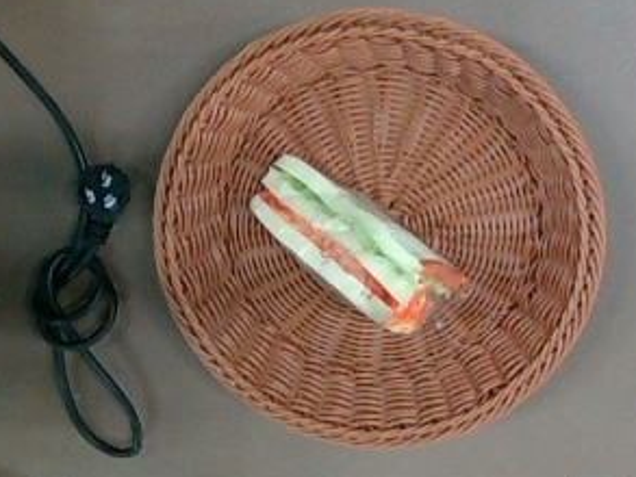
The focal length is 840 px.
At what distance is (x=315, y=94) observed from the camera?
0.567 m

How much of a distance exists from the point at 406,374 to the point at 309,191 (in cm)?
15.9

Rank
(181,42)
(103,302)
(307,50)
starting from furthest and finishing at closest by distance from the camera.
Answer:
(103,302) → (181,42) → (307,50)

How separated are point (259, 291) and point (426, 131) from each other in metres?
0.166

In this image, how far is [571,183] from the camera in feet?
1.703

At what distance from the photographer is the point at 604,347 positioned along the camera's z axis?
599 mm

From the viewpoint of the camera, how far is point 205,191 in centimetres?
57.7

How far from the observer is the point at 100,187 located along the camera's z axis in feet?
1.934

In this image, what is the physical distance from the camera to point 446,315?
598mm

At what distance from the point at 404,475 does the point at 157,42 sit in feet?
1.207

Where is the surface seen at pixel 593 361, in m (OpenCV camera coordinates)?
(0.202, 0.090, 0.603)

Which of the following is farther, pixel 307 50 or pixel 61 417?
pixel 61 417

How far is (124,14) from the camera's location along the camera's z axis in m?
0.584

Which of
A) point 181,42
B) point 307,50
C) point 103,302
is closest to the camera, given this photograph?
point 307,50

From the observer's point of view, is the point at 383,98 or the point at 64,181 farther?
the point at 64,181

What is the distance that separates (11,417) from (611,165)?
0.489 meters

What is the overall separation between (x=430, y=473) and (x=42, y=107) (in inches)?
15.43

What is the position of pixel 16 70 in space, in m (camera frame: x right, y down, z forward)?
(-0.207, -0.117, 0.601)

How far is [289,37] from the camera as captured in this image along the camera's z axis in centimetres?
51.9

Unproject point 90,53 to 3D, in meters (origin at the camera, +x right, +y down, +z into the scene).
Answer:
(-0.155, -0.128, 0.593)

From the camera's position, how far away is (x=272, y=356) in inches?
23.77

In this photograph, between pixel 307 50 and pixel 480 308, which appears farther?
pixel 480 308

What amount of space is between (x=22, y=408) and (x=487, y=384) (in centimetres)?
35.8
